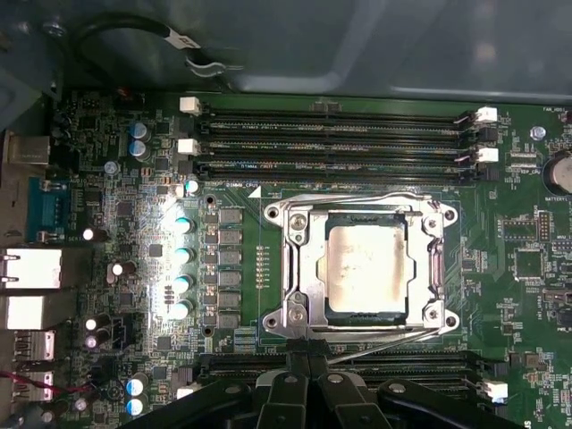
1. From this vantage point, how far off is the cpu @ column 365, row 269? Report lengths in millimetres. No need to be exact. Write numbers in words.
one hundred seventy-eight millimetres
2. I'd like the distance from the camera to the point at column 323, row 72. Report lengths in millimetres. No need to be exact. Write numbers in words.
one hundred seventy-three millimetres
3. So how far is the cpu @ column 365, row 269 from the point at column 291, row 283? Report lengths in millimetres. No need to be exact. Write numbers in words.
thirty-eight millimetres
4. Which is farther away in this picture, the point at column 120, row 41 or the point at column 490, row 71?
the point at column 490, row 71
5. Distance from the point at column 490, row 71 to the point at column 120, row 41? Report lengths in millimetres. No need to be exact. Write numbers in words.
one hundred sixty-six millimetres
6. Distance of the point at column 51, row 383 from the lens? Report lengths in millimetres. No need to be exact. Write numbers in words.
one hundred fifty-eight millimetres
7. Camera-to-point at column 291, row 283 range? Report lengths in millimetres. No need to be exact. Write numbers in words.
one hundred seventy-nine millimetres
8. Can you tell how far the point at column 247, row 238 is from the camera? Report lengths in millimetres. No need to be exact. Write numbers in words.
one hundred eighty-three millimetres
